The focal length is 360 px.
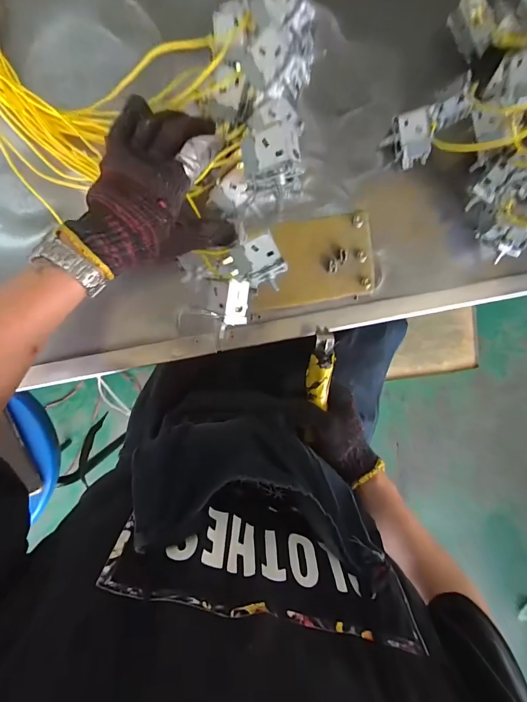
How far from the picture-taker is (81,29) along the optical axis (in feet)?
1.283

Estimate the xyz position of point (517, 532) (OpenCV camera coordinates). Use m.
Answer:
(0.814, 0.582, 1.150)

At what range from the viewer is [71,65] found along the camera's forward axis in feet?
1.300

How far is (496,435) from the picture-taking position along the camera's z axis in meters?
1.104

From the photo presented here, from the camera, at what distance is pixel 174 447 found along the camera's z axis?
1.150 ft

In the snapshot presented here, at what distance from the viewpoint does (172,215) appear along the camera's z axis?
32.6 centimetres

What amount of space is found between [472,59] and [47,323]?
540mm

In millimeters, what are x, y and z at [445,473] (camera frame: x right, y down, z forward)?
(591, 398, 1166)

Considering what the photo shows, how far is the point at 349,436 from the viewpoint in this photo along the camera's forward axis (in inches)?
16.26

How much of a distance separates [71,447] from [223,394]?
86.1 cm

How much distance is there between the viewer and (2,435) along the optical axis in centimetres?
63.2

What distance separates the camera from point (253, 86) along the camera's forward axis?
0.326m

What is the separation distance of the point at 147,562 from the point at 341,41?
554 mm

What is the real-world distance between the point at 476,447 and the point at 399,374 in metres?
0.318

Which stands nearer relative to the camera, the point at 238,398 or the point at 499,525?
the point at 238,398

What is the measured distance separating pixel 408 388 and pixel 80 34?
3.630 ft

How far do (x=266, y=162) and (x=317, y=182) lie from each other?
0.157m

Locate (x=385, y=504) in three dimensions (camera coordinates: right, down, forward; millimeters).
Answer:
(139, 174, 408)

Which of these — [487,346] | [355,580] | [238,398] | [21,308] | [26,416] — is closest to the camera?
[355,580]

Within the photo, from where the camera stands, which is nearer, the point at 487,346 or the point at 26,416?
the point at 26,416

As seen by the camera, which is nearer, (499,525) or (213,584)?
(213,584)

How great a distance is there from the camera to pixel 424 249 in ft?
1.498

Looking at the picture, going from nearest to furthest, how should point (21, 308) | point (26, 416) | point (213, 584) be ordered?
point (213, 584) → point (21, 308) → point (26, 416)
